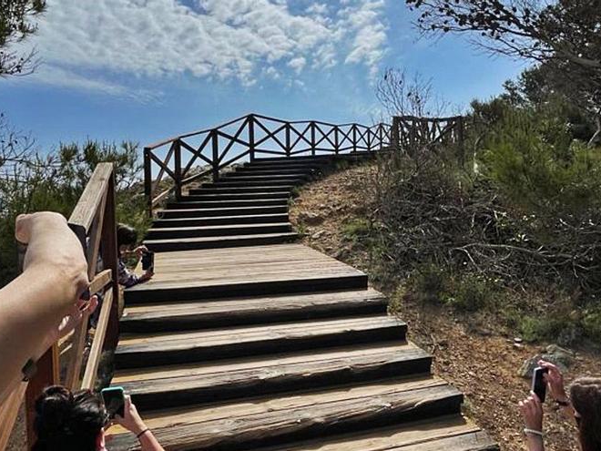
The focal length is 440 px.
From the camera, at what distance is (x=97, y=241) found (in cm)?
239

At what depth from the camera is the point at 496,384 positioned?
10.4 ft

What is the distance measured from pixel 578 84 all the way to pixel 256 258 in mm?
7741

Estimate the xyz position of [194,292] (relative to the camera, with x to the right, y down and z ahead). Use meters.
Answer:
(-0.84, 0.53, 3.48)

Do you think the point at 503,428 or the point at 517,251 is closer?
the point at 503,428

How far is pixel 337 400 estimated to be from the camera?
2615 mm

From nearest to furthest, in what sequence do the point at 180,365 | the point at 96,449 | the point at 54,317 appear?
the point at 54,317
the point at 96,449
the point at 180,365

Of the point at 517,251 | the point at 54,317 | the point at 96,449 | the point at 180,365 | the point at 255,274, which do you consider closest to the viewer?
the point at 54,317

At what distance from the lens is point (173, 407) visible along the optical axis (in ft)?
8.38

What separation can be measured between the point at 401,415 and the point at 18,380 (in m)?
2.40

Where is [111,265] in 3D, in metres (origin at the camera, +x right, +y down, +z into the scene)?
(-1.28, 0.27, 3.00)

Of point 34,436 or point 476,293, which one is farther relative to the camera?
point 476,293

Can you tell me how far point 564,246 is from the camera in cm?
458

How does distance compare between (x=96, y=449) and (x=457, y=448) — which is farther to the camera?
(x=457, y=448)

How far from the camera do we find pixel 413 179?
622 centimetres

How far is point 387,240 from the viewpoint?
5.51 metres

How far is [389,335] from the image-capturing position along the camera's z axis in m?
3.24

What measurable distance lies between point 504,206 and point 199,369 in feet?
13.1

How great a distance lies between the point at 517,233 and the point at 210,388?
4.27m

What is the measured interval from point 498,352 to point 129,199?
5.04 meters

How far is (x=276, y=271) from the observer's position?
398cm

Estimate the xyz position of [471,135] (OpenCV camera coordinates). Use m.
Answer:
(2.94, -1.55, 7.61)

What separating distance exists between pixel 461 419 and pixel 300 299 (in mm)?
1396
